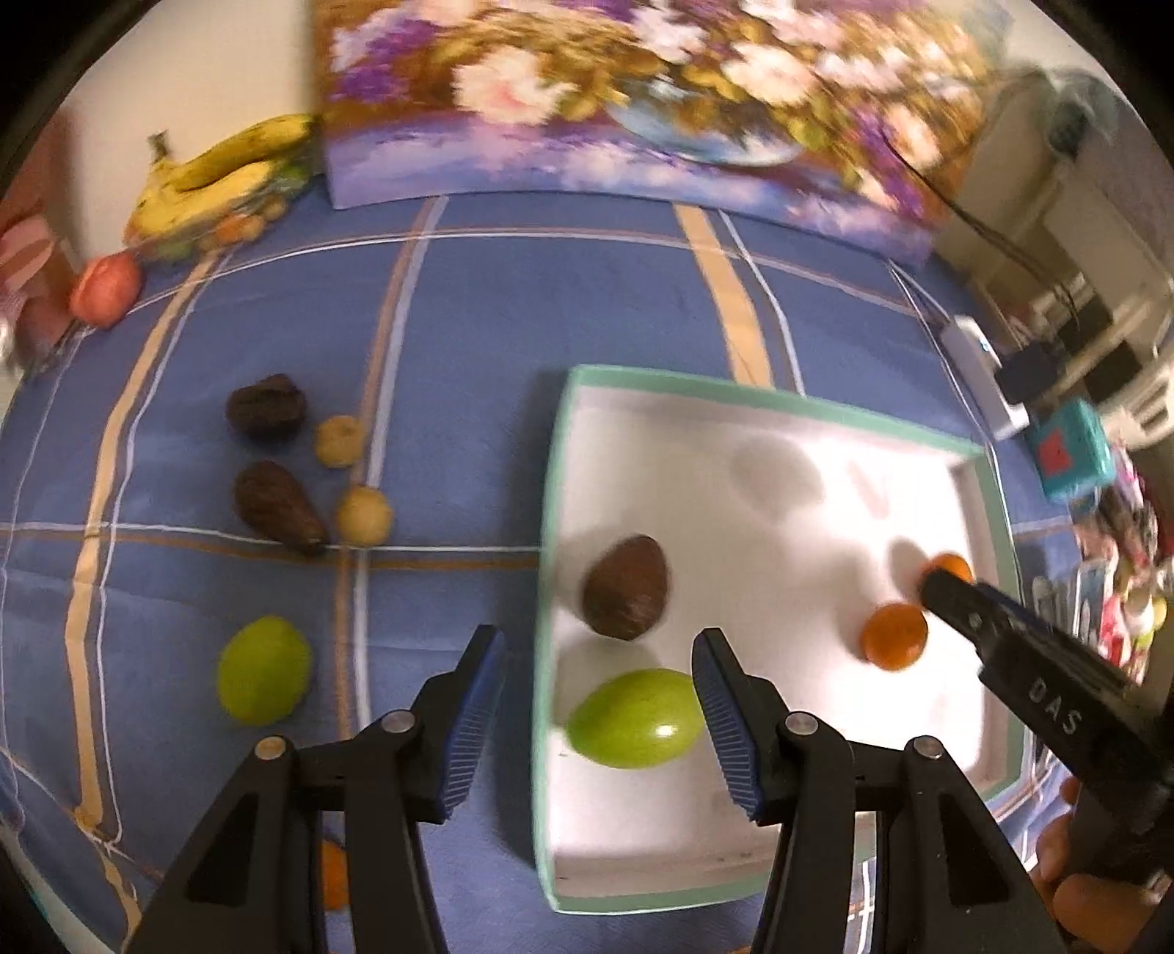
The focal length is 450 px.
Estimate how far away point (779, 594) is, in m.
0.202
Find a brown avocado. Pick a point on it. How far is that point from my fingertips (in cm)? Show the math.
Where the fingertips would meet: at (592, 632), depth: about 13.1 cm
Brown avocado: at (624, 585), depth: about 16.6 cm
Ahead = object depth - fingertip depth = 16.6 - 13.1 = 3.5 cm
Right of the fingertips: about 1.2 cm
Down from the fingertips: about -0.9 cm
Straight-line distance = sqrt(ahead^2 + right^2 + down^2) = sqrt(3.5^2 + 1.2^2 + (-0.9)^2) = 3.8 cm
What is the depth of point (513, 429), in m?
0.214
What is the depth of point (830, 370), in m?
0.255
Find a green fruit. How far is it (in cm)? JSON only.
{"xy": [634, 718], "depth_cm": 14.6}
